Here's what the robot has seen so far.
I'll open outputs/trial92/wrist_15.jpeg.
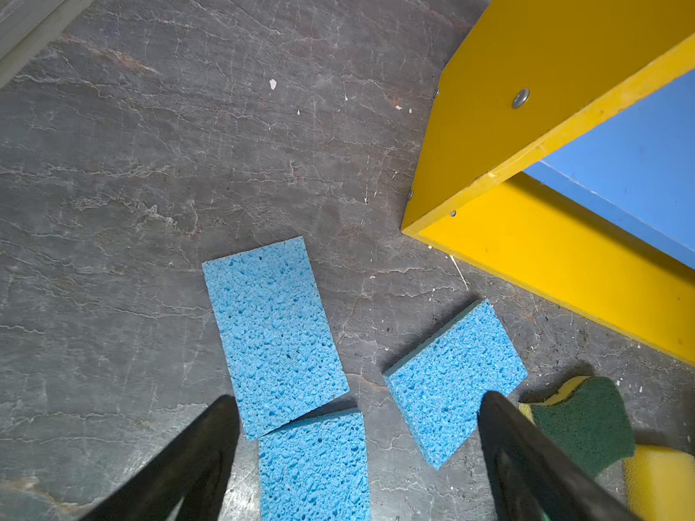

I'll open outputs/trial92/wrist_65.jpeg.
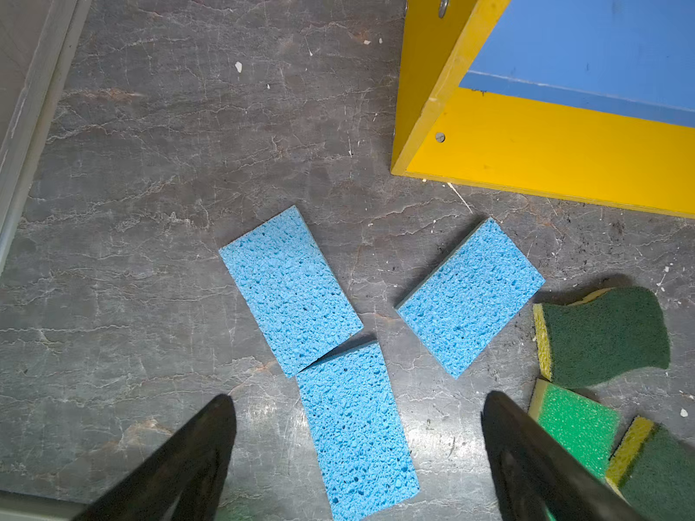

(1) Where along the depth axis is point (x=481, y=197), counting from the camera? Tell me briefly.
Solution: Roughly 11.1 in from the viewpoint.
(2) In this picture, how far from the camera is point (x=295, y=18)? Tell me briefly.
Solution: It's roughly 11.4 in from the lens.
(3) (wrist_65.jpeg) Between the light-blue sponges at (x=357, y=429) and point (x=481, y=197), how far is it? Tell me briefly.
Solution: Best guess: 9.1 in.
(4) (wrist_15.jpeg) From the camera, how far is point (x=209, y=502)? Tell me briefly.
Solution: Maybe 3.3 in.
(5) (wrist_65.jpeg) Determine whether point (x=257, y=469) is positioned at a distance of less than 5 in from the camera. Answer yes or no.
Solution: No.
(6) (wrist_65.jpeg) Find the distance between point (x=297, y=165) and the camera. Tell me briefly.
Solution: 11.0 in from the camera.
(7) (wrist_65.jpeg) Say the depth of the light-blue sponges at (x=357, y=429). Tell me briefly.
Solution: 9.8 in.
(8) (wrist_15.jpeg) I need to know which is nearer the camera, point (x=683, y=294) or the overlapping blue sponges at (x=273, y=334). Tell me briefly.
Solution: The nearer one is the overlapping blue sponges at (x=273, y=334).
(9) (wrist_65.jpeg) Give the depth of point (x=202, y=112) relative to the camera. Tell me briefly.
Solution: About 11.0 in.
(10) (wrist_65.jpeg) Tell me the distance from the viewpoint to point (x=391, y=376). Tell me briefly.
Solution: Maybe 10.5 in.
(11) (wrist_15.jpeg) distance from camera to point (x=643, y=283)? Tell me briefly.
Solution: Point (x=643, y=283) sits about 13.5 in away.
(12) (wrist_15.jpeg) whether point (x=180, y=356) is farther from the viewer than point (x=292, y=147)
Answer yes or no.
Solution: No.
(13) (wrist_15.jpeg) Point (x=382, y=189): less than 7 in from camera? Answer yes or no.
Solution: No.
